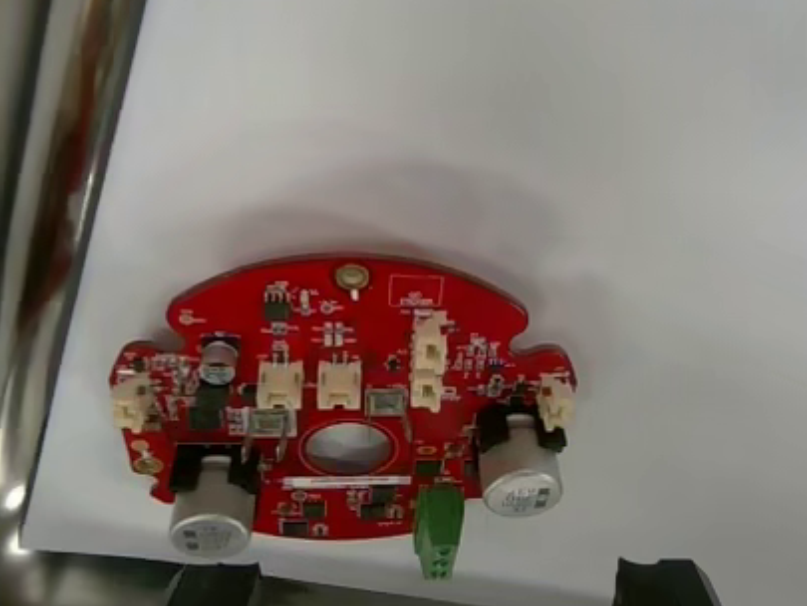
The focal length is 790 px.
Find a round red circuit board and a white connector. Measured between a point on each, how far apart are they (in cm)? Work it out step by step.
Round red circuit board: at (415, 359), depth ~ 14.6 cm
White connector: at (335, 385), depth ~ 14.9 cm
Difference in the image plane ~ 1.6 cm
Depth difference = 14.9 - 14.6 = 0.3 cm
Distance = sqrt(difference in the image plane**2 + depth difference**2) = sqrt(1.6**2 + 0.3**2) = 1.6 cm
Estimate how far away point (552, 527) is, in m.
0.200
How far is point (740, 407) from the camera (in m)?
0.189
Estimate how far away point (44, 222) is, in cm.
13.2
